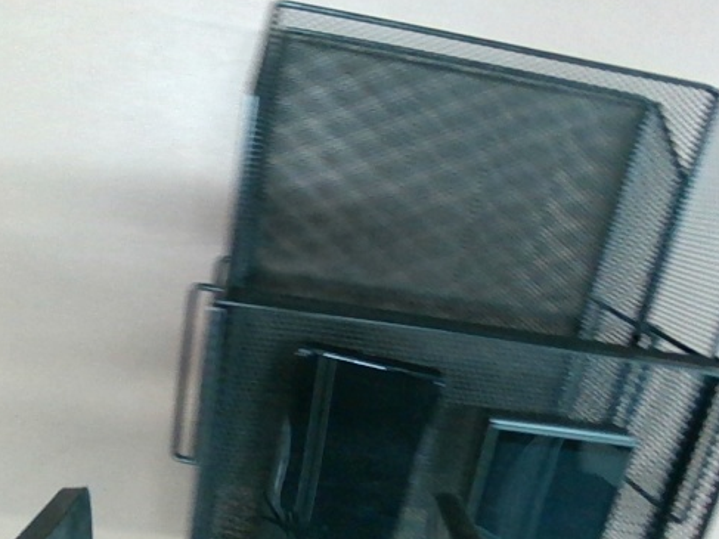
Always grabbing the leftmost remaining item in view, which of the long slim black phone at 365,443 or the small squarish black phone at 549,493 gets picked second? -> the small squarish black phone
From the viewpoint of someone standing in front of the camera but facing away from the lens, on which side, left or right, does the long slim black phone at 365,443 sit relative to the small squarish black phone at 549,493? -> left
